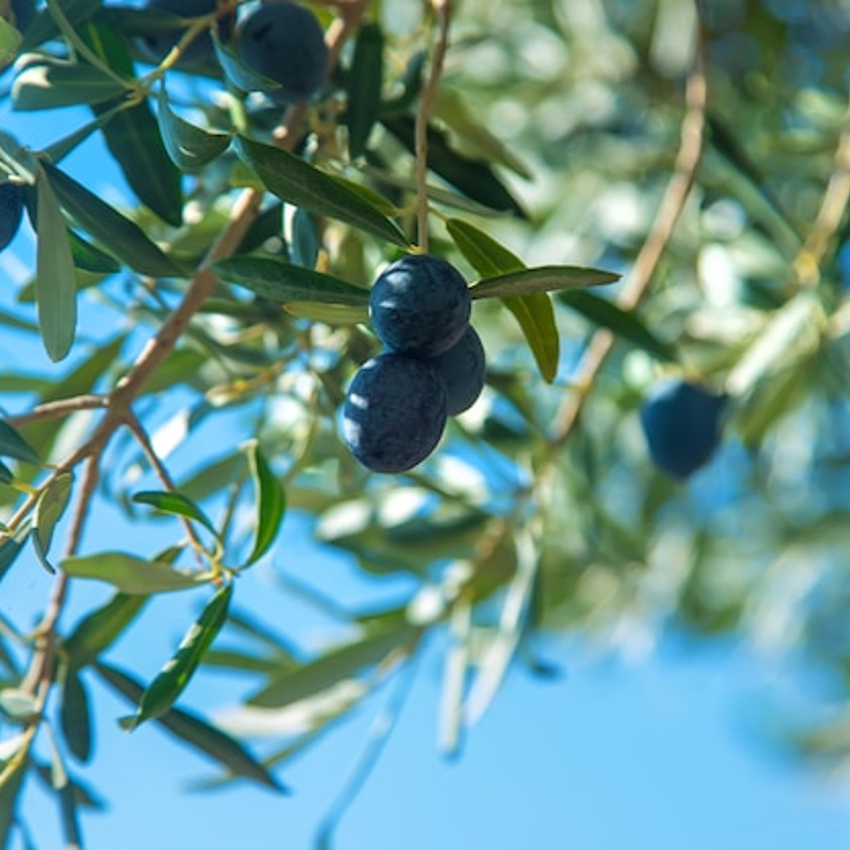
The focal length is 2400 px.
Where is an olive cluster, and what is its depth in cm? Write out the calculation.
Location: (412, 365)
Endpoints: (384, 471), (441, 259)
Size in pixels = sqrt((441 - 384)^2 + (471 - 259)^2) = 220 px
Actual size: about 3.4 cm
Depth = focal length * actual size / size in pixels = 2400 * 3.4 / 220 = 37.1 cm
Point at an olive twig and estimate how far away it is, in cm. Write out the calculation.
Location: (649, 245)
Endpoints: (559, 445), (698, 13)
Size in pixels = sqrt((698 - 559)^2 + (445 - 13)^2) = 454 px
Actual size: about 9.6 cm
Depth = focal length * actual size / size in pixels = 2400 * 9.6 / 454 = 50.7 cm
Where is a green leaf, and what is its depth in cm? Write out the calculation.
Location: (137, 133)
Endpoints: (94, 19), (174, 225)
Size in pixels = sqrt((174 - 94)^2 + (225 - 19)^2) = 221 px
Actual size: about 3.8 cm
Depth = focal length * actual size / size in pixels = 2400 * 3.8 / 221 = 41.3 cm
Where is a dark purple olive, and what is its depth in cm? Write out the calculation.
Location: (394, 412)
Endpoints: (374, 471), (414, 357)
Size in pixels = sqrt((414 - 374)^2 + (471 - 357)^2) = 121 px
Actual size: about 1.9 cm
Depth = focal length * actual size / size in pixels = 2400 * 1.9 / 121 = 37.7 cm
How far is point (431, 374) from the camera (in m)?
0.371
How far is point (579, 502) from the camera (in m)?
0.532
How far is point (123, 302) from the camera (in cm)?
45.6
